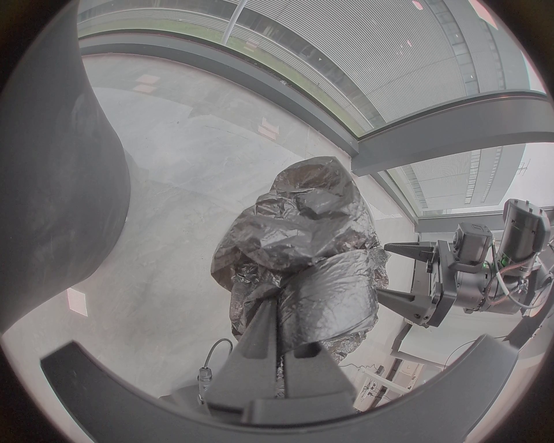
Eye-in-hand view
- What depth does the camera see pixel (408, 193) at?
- around 93.3 centimetres
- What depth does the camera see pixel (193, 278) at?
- around 28.1 centimetres
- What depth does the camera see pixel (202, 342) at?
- around 27.3 centimetres
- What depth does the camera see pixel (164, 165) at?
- around 25.7 centimetres
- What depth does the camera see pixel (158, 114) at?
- around 23.9 centimetres
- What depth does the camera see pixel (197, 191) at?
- around 29.5 centimetres
